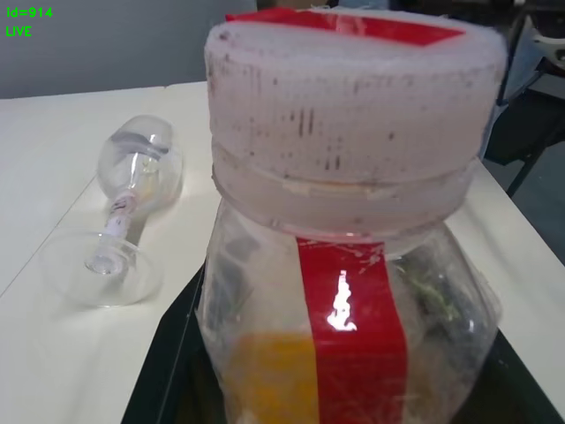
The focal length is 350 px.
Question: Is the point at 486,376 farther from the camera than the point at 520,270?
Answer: No.

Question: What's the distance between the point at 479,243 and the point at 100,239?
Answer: 0.279 m.

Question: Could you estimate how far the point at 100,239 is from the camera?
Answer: 0.225 m.

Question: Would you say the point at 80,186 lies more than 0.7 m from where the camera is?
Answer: No.

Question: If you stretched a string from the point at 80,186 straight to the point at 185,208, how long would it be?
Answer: 0.137 m.

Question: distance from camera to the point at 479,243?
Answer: 0.273 m.

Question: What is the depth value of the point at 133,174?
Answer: 0.297 m.

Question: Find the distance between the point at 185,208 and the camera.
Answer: 0.330 m.

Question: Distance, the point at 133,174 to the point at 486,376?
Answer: 0.294 m.

